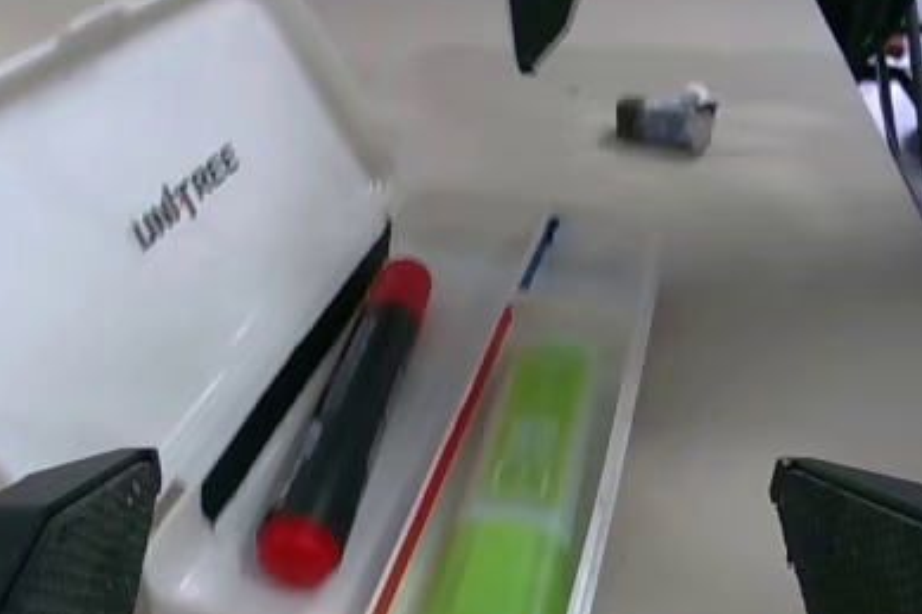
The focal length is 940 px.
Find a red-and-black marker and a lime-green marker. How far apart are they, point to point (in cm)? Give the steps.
Red-and-black marker: pixel (304, 529), depth ≈ 20.7 cm
Lime-green marker: pixel (494, 612), depth ≈ 19.5 cm
Offset in the image plane ≈ 4.4 cm
Depth offset = 20.7 − 19.5 = 1.2 cm
Straight-line distance = √(offset in the image plane² + depth offset²) = √(4.4² + 1.2²) = 4.6 cm
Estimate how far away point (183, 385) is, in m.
0.213
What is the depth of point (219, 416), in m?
0.221
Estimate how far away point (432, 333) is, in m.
0.286
